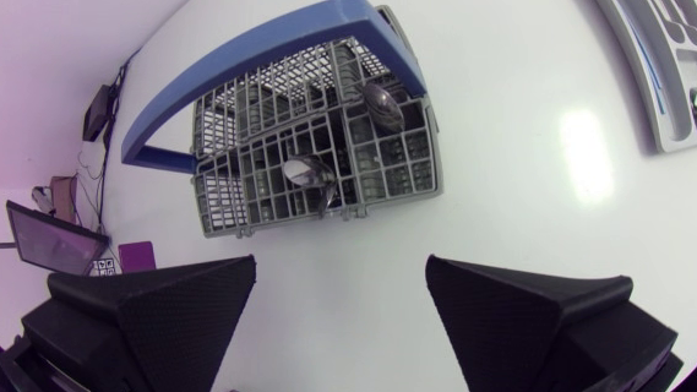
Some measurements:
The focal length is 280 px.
Give me the depth of the spot at pixel (257,359). In centimeters, please. Just the number. 37.0
The spot at pixel (370,22): less than 16 centimetres from camera? yes
Give me the depth of the spot at pixel (390,88). In centimeters, please. Just the number. 17.3
Could you estimate how far the spot at pixel (542,124) is from the camera? In centimeters, please. Just the number. 23.0
Give the depth of the spot at pixel (486,99) relative to the camera. In centimeters, please. Just the number. 25.3
For this image, determine the depth of the spot at pixel (501,213). In centimeters, please. Just the number. 24.9
